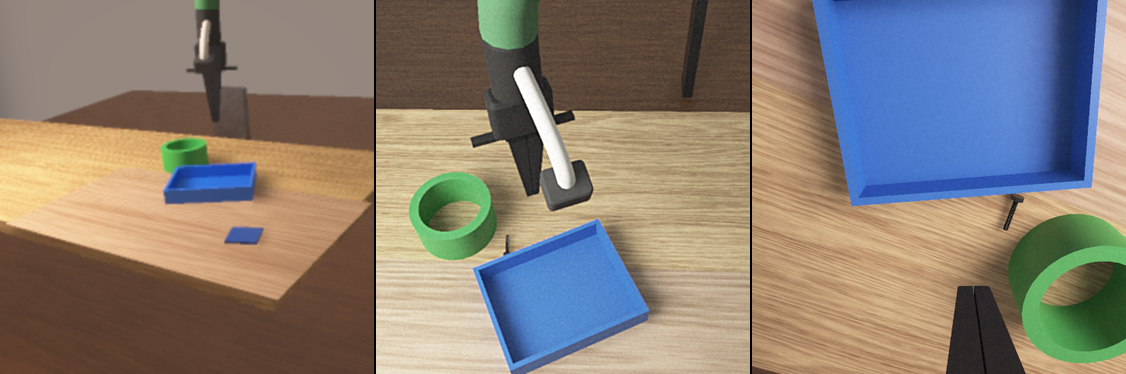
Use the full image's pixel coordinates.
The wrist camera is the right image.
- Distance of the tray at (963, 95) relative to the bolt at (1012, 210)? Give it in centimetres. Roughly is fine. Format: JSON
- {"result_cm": 9}
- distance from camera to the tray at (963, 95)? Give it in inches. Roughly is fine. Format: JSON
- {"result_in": 8}
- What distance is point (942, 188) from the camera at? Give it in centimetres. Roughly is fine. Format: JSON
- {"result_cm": 22}
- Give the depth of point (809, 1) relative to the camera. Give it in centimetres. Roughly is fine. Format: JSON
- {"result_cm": 20}
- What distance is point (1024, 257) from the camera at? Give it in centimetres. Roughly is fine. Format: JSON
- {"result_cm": 24}
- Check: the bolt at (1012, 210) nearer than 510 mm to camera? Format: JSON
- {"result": true}
